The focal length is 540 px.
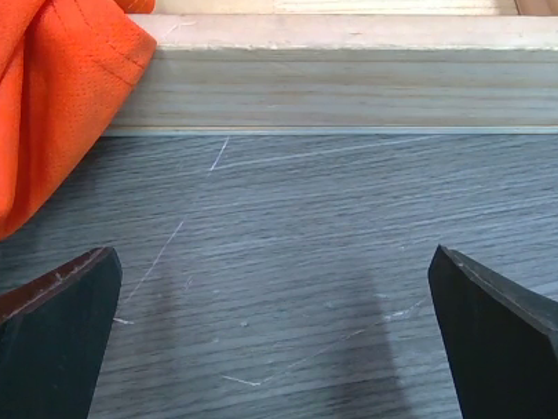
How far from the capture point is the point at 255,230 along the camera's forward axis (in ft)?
0.679

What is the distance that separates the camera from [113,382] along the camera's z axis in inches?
7.16

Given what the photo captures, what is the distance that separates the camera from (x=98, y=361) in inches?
5.35

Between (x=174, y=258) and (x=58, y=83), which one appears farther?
(x=174, y=258)

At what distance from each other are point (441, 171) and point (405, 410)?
0.309 feet

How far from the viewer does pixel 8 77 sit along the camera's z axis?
0.506 ft

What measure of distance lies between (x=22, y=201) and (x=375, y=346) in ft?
0.414

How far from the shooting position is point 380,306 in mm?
194

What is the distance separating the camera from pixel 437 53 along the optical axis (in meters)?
0.186

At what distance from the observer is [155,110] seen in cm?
21.3

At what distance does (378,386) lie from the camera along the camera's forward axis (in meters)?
0.182

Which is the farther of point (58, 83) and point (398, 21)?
point (398, 21)

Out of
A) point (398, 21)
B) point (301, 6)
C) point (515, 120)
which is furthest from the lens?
point (301, 6)

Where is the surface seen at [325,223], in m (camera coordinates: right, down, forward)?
(0.018, 0.005, 0.209)

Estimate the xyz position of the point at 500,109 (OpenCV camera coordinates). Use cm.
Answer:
(8.9, -4.0, 21.4)

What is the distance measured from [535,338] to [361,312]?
0.346 ft

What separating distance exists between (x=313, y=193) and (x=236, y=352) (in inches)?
2.67

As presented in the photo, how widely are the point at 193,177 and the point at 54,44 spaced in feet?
0.245

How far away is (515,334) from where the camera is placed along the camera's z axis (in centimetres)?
9.7

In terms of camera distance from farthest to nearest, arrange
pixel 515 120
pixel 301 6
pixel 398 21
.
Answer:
pixel 301 6, pixel 515 120, pixel 398 21

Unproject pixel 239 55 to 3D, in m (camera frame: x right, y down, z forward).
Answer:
(-0.014, -0.053, 0.186)

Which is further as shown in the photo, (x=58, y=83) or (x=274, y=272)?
(x=274, y=272)

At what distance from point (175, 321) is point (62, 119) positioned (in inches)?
3.07
